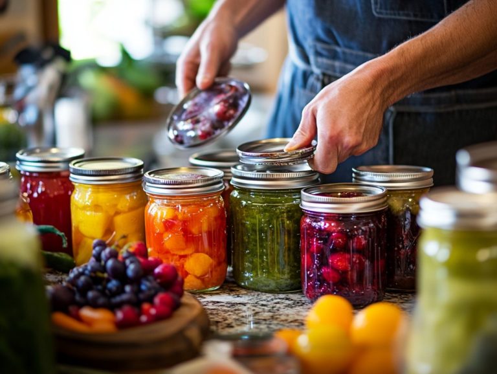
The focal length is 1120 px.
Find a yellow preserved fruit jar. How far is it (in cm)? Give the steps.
Pixel: (105, 202)
Edge pixels: (87, 261), (117, 157)
Apparent span = √((117 - 87)² + (261 - 157)²) = 108 px
True span ≈ 11.7 cm
Depth = focal length × true span / apparent span = 1120 × 11.7 / 108 = 121.3 cm
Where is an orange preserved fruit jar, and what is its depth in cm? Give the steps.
Pixel: (187, 224)
Edge pixels: (173, 168), (204, 290)
Apparent span = √((204 - 173)² + (290 - 168)²) = 126 px
True span ≈ 13.1 cm
Depth = focal length × true span / apparent span = 1120 × 13.1 / 126 = 116.4 cm
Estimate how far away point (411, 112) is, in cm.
137.8
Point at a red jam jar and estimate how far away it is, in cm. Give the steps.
Pixel: (400, 217)
Edge pixels: (396, 165), (405, 290)
Apparent span = √((405 - 396)² + (290 - 165)²) = 125 px
True span ≈ 13.0 cm
Depth = focal length × true span / apparent span = 1120 × 13.0 / 125 = 116.5 cm
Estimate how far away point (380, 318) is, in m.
0.932
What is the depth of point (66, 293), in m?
1.004
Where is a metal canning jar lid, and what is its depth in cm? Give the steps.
Pixel: (343, 198)
Edge pixels: (301, 198), (386, 197)
Apparent span = √((386 - 301)² + (198 - 197)²) = 85 px
True span ≈ 8.3 cm
Depth = focal length × true span / apparent span = 1120 × 8.3 / 85 = 109.4 cm
